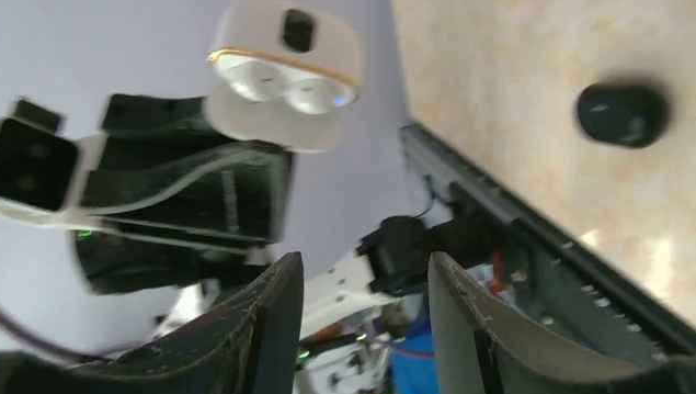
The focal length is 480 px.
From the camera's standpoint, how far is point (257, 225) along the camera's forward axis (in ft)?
0.80

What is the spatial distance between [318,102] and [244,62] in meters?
0.03

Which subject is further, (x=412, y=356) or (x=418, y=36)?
(x=412, y=356)

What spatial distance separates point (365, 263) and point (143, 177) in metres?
0.34

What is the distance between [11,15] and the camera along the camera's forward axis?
637 mm

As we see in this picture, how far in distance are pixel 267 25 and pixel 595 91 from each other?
0.715 feet

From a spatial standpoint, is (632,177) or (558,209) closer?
(632,177)

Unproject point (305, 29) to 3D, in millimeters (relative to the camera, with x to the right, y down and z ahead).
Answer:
(-15, -60, 170)

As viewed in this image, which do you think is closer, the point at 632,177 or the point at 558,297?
the point at 632,177

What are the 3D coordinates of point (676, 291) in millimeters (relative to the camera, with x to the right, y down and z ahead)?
(215, 62, 294)

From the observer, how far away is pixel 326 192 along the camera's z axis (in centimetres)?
84.5

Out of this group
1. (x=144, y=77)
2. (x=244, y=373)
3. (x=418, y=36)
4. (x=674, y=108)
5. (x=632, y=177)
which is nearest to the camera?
(x=244, y=373)

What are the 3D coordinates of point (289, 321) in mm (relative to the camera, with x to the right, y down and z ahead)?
(-14, 30, 118)

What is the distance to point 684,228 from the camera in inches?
10.72

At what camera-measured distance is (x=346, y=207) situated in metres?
0.87

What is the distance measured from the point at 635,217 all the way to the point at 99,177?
0.33 metres

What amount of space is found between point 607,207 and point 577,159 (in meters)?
0.04

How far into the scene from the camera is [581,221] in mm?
378

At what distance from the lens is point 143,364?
0.215ft

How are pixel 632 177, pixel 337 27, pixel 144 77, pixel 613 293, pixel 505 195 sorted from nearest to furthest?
pixel 337 27
pixel 632 177
pixel 613 293
pixel 505 195
pixel 144 77

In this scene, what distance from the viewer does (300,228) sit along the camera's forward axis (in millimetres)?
862

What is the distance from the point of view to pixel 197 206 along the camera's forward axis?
0.803 ft

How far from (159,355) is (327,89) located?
0.396 ft
